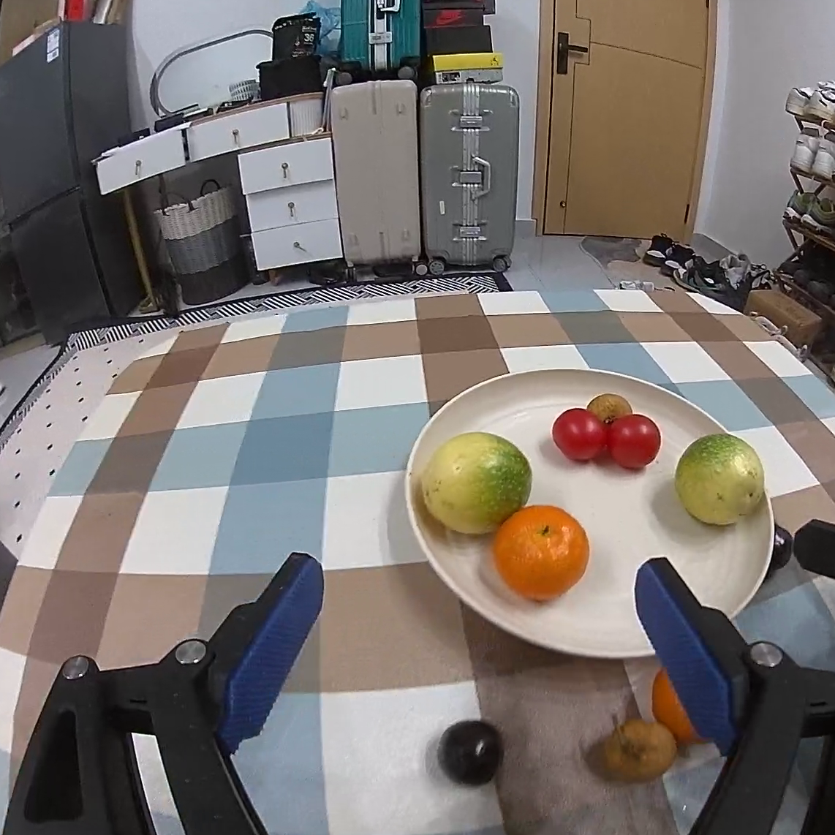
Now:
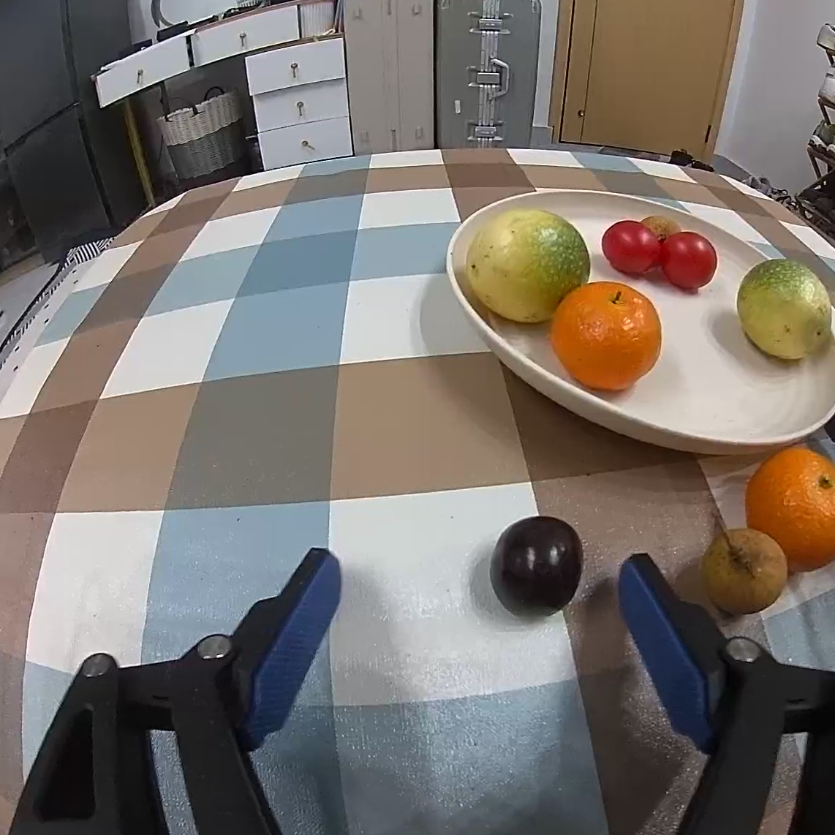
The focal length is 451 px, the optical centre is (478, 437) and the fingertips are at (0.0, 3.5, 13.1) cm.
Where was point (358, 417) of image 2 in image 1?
[338, 623]
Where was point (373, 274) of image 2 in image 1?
[348, 470]
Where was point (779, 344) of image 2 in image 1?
[713, 512]
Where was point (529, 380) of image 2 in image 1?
[469, 603]
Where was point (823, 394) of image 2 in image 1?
[754, 557]
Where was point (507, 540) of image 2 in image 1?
[447, 738]
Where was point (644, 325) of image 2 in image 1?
[570, 549]
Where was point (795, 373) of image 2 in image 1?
[729, 537]
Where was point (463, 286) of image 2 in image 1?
[418, 507]
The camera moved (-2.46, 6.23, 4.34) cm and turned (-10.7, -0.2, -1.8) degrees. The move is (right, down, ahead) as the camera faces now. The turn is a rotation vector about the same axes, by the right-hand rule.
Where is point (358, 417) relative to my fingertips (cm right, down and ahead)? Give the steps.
In image 1: (338, 623)
Lens distortion: too large to triangulate
Depth ≈ 18.7 cm
Right of the camera = (x − centre x) × depth ÷ focal length = (358 − 478) × 18.7 ÷ 451 = -5.0 cm
Down from the camera = (y − centre y) × depth ÷ focal length = (417 − 437) × 18.7 ÷ 451 = -0.8 cm
From the fingertips = (right, down, depth) − fingertips = (-5.0, -0.8, 18.7) − (0.0, 3.5, 13.1) = (-5.0, -4.3, 5.6) cm
Between the fingers? no
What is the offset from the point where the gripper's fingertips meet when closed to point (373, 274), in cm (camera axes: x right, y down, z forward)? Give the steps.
In image 1: (348, 470)
Lens distortion: too large to triangulate
Depth ≈ 25.7 cm
Right of the camera ≈ -6.4 cm
Down from the camera ≈ -9.9 cm
From the fingertips = (right, down, depth) − fingertips = (-6.4, -9.9, 25.7) − (0.0, 3.5, 13.1) = (-6.4, -13.4, 12.6) cm
Between the fingers? no
